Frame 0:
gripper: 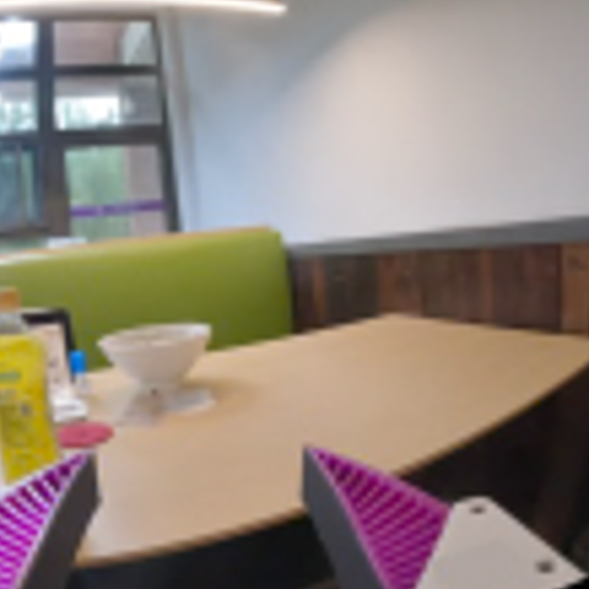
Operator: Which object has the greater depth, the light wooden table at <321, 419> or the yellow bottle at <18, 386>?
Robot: the light wooden table
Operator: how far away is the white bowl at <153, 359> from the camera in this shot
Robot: around 734 mm
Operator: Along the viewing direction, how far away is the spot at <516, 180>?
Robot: around 1035 mm
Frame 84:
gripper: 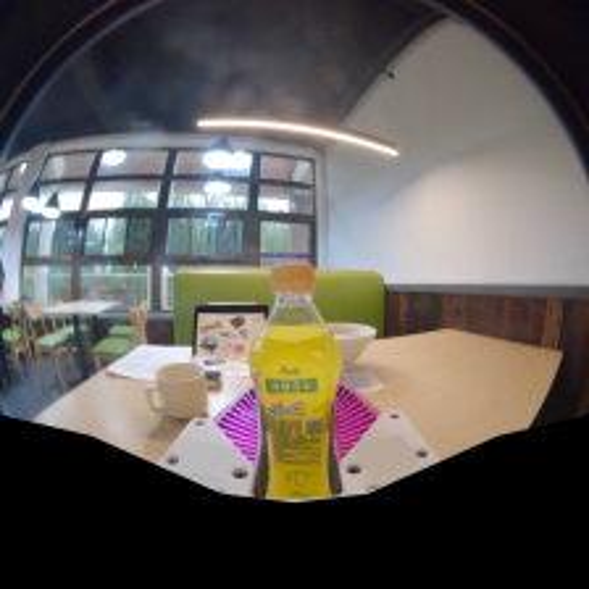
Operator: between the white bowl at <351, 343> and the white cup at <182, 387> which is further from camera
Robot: the white bowl
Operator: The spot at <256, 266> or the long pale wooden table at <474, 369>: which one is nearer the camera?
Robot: the long pale wooden table at <474, 369>
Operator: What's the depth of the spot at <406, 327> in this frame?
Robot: around 1294 mm
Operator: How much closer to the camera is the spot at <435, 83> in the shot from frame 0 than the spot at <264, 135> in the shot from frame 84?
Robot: 1615 mm
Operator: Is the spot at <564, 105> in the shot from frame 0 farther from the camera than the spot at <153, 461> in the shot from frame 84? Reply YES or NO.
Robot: YES
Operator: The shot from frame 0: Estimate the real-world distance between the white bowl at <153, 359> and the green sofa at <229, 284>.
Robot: around 987 mm
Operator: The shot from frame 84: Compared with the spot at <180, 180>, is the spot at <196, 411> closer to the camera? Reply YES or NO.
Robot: YES
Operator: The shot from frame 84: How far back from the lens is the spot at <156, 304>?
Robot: around 2702 mm
